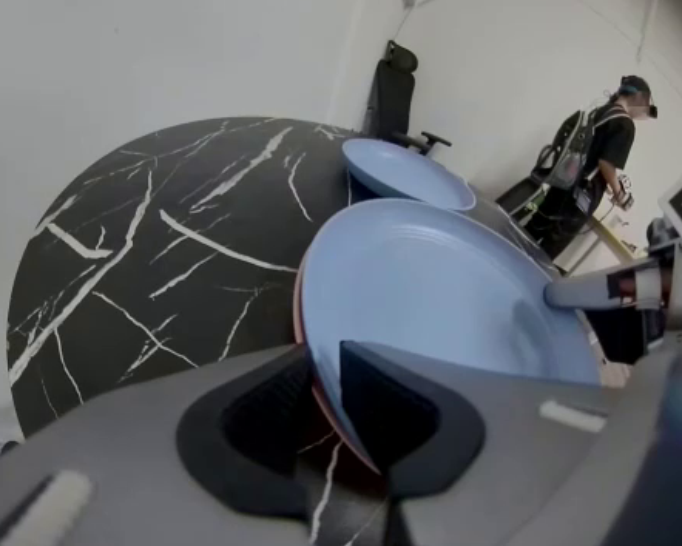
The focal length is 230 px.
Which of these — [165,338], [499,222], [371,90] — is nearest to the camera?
[165,338]

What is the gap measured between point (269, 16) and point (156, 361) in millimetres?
700

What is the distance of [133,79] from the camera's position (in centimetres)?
18.7

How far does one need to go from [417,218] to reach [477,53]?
185.7cm

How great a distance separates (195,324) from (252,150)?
0.300m

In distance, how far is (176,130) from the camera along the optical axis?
0.298m

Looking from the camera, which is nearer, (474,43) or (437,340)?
(437,340)

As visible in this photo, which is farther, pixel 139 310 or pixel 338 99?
pixel 338 99

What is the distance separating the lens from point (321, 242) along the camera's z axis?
0.144 m

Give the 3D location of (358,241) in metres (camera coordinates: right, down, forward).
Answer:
(0.013, -0.023, 0.168)

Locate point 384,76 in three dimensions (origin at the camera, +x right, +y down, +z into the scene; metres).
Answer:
(0.298, -1.153, 1.070)

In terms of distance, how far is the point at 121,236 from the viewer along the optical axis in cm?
14.8

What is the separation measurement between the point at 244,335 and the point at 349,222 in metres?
0.104

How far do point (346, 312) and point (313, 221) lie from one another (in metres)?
0.131

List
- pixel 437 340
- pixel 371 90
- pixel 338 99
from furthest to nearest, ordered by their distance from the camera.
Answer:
pixel 371 90 → pixel 338 99 → pixel 437 340

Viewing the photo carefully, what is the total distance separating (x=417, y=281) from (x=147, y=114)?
470 millimetres

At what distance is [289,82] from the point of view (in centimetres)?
56.8

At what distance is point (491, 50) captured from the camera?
0.986 m

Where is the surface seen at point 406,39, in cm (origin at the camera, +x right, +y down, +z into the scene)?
(51.5, -157.2, 108.5)

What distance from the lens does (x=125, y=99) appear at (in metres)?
0.197

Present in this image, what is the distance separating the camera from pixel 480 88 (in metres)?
1.193

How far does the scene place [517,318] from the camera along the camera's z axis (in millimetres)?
188

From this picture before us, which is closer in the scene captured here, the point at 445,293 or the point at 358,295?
the point at 358,295
